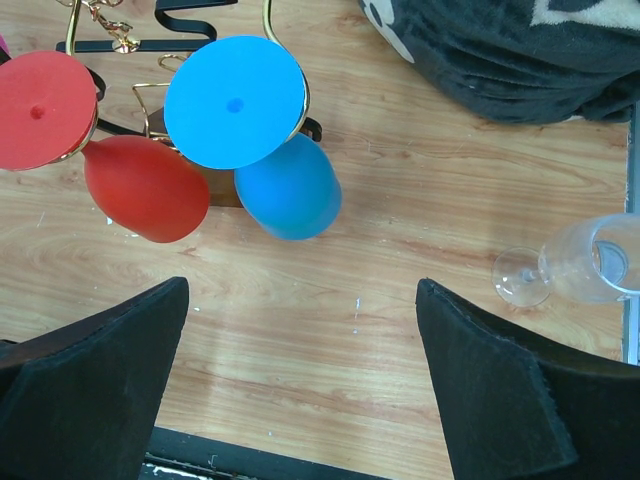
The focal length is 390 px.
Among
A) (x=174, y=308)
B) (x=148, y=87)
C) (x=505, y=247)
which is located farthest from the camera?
(x=148, y=87)

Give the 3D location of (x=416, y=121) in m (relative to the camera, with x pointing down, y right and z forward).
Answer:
(-0.147, 0.126, 0.492)

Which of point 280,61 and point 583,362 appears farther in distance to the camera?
point 280,61

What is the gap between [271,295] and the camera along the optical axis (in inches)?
18.17

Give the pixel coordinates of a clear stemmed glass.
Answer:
(575,262)

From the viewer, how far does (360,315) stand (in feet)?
1.48

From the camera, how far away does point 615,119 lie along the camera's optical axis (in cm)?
45.2

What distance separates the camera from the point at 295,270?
0.47m

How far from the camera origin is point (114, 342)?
0.10m

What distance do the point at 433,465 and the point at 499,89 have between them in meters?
0.40

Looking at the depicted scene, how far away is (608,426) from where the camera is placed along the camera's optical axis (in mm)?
55

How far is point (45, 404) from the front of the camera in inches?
2.82

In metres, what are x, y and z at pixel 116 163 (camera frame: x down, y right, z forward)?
(-0.054, -0.146, 0.281)

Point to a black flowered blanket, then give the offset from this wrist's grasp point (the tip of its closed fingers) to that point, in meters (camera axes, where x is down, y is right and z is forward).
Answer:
(500,51), offset (-0.183, 0.168, 0.189)

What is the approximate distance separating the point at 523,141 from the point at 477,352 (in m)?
0.46

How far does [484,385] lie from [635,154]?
523 mm

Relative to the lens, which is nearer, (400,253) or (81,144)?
(81,144)

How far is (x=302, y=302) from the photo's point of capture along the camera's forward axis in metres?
0.46

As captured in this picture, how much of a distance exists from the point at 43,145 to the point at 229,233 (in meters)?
0.28
